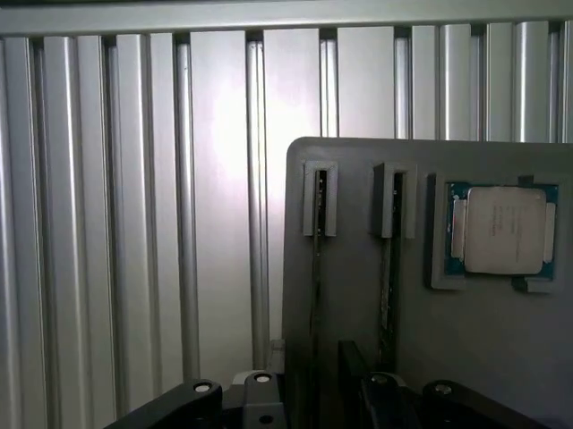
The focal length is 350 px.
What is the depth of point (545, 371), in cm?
18.3
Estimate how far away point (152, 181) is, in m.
0.193
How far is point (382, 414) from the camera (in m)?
0.087
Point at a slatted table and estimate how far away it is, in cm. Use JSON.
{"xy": [133, 224], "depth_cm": 19.3}
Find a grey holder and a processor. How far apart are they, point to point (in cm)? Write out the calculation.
Grey holder: at (500, 357), depth ~ 18.4 cm
Processor: at (500, 228), depth ~ 16.8 cm
Difference across the image ~ 6.9 cm
Depth difference = 18.4 - 16.8 = 1.6 cm
Straight-line distance = sqrt(difference across the image**2 + depth difference**2) = sqrt(6.9**2 + 1.6**2) = 7.1 cm
